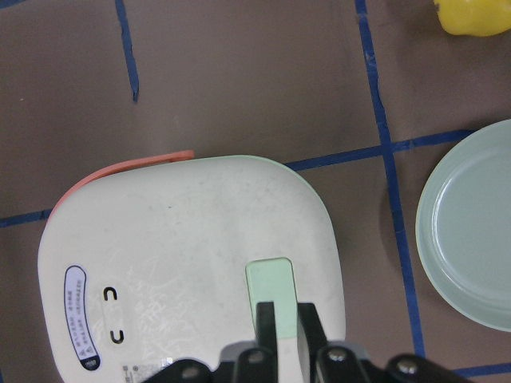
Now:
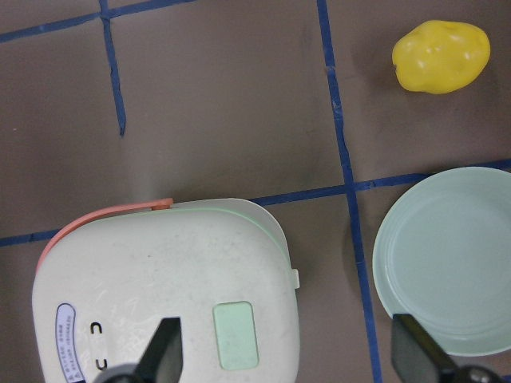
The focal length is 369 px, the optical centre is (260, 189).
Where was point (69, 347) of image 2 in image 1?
[80, 317]
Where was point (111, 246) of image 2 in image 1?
[125, 198]
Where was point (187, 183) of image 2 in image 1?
[206, 150]
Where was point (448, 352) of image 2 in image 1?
[504, 328]
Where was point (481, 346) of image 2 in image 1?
out of view
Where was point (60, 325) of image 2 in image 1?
[69, 292]
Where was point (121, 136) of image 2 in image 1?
[134, 102]
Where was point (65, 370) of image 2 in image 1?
[76, 344]
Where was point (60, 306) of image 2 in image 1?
[68, 269]
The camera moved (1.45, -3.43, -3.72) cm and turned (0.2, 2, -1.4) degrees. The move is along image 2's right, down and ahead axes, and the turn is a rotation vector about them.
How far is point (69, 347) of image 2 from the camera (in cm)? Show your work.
In image 1: (80, 317)
Lens distortion: small
Without the rotation = (80, 317) rotated by (-0.2, -2, 1.4) degrees = (60, 316)
Disparity in y = 316 − 347 = -31 px
Pixels from centre = 316 − 189 = 127 px
Depth = (focal length × move down − pixels from centre × move ahead) / disparity = (369 × (-3.43) − 127 × (-3.72)) / (-31) = (-1265.67 − (-472.44)) / (-31) = -793.23 / (-31) = 25.6 cm
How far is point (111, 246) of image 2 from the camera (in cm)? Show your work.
In image 1: (125, 198)
Lens distortion: small
Without the rotation = (125, 198) rotated by (-0.2, -2, 1.4) degrees = (110, 196)
Disparity in y = 196 − 246 = -50 px
Pixels from centre = 196 − 189 = 7 px
Depth = (focal length × move down − pixels from centre × move ahead) / disparity = (369 × (-3.43) − 7 × (-3.72)) / (-50) = (-1265.67 − (-26.04)) / (-50) = -1239.63 / (-50) = 24.8 cm
